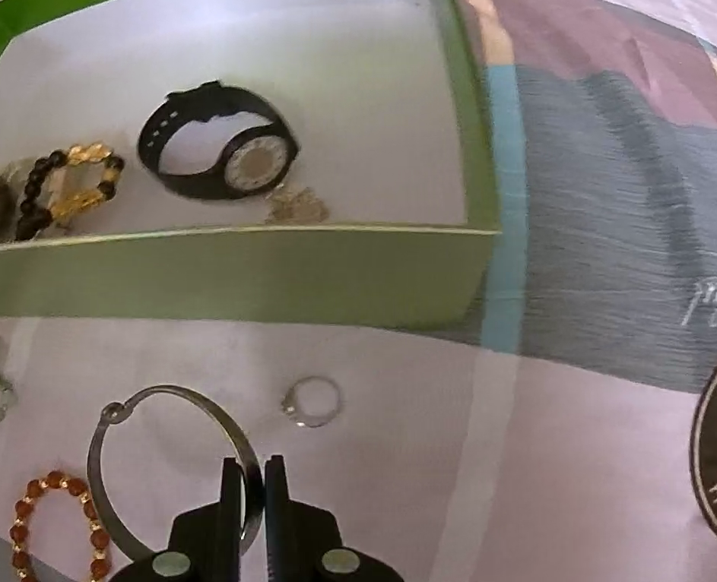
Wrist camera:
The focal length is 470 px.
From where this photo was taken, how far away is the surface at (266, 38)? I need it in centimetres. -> 24.1 centimetres
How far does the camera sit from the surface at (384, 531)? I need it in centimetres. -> 14.6 centimetres
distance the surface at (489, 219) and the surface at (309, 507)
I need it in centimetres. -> 7.8 centimetres
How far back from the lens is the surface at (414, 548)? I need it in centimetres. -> 14.4 centimetres
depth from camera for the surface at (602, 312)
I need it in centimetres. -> 17.2 centimetres
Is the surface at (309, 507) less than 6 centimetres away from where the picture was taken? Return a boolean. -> False
